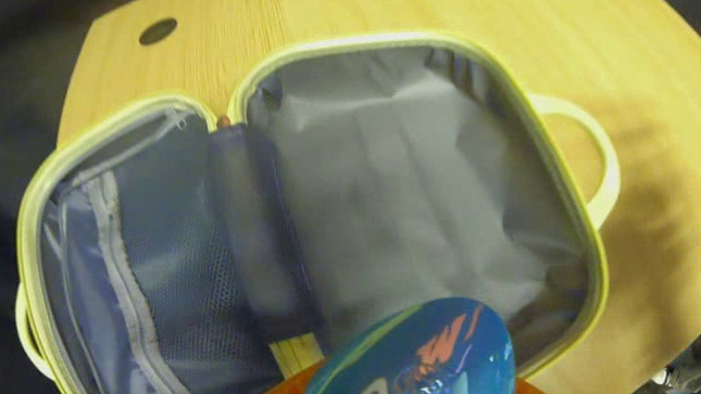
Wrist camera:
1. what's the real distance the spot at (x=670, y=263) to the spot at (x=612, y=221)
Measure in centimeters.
11.4 centimeters.
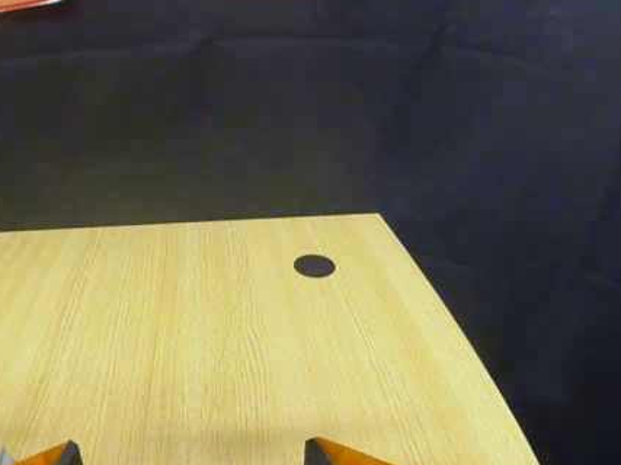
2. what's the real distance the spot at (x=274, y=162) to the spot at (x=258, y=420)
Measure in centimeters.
38.6 centimeters.
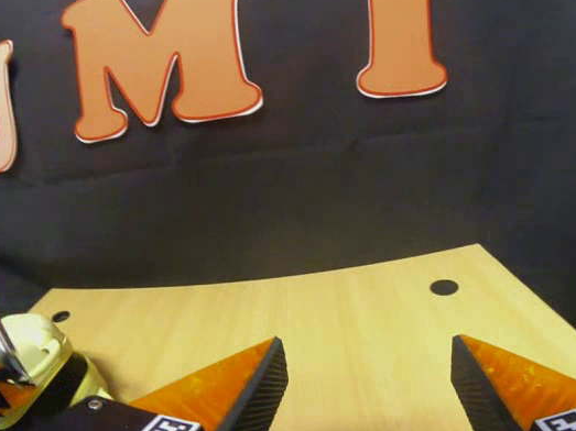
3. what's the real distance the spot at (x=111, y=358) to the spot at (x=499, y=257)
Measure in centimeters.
83.0 centimeters.
